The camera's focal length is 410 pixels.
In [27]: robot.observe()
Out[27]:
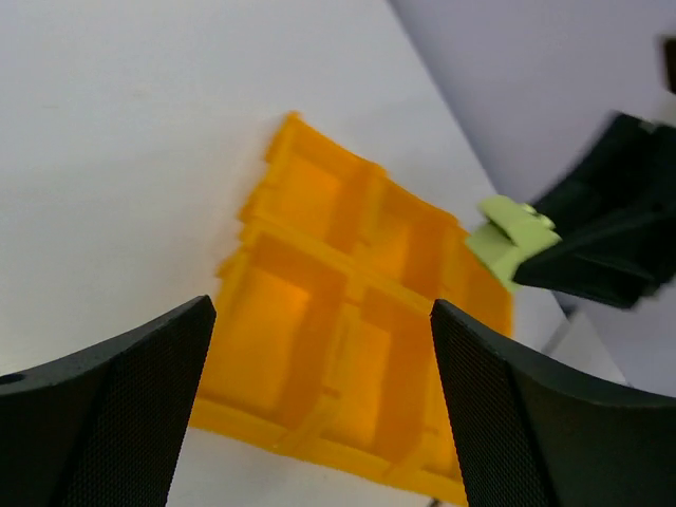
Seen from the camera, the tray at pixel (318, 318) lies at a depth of 42.5 cm.
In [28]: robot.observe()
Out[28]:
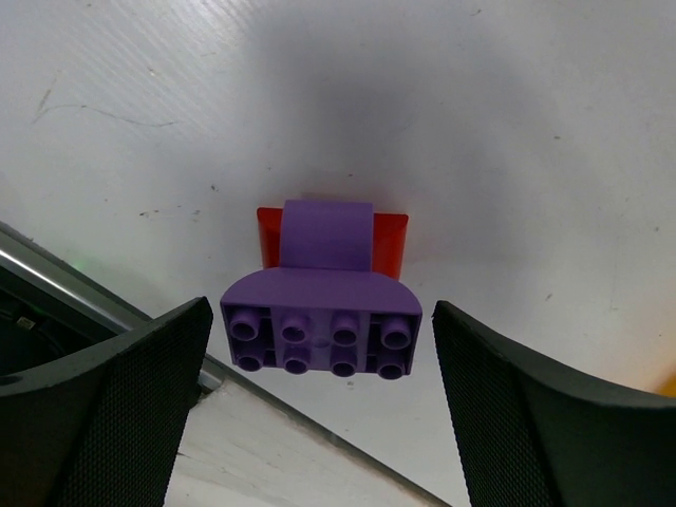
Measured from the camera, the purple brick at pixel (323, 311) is 12.7 cm away.
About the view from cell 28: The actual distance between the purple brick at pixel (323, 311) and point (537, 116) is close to 10.1 cm.
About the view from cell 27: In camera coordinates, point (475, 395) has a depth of 10.3 cm.
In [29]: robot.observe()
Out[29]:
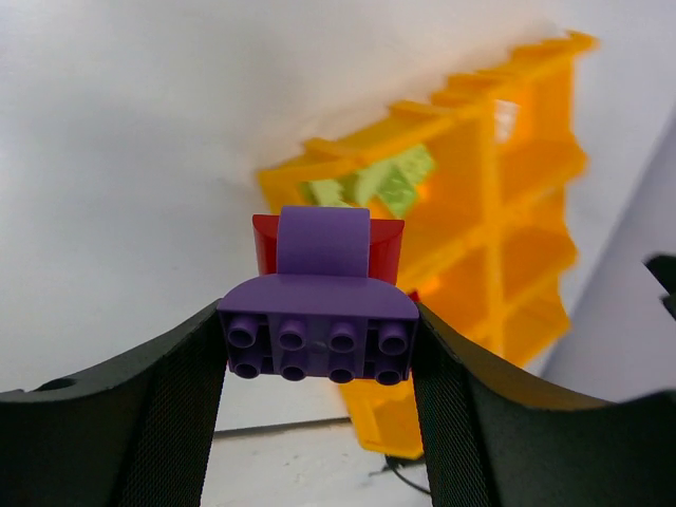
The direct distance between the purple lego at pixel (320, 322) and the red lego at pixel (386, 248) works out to 5.1 cm.
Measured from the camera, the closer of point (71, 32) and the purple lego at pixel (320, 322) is the purple lego at pixel (320, 322).
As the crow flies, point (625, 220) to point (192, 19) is 73.8 cm.
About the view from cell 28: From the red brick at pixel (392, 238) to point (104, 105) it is 12.1 cm.
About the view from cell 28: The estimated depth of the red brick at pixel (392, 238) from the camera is 17.0 cm.
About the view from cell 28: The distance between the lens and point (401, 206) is 16.9 cm.
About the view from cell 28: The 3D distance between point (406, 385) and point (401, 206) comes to 11.9 cm.
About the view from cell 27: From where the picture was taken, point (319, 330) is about 40.9 cm away.
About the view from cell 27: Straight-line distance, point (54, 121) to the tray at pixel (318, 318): 31.2 cm.
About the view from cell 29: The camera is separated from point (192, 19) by 26.1 cm.
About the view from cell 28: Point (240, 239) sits 18.4 cm from the camera.
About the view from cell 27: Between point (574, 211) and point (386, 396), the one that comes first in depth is point (574, 211).
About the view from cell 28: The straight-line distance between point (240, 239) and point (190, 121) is 5.4 cm.
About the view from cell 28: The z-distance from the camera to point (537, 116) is 14.4 cm.
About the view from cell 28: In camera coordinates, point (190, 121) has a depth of 15.3 cm.
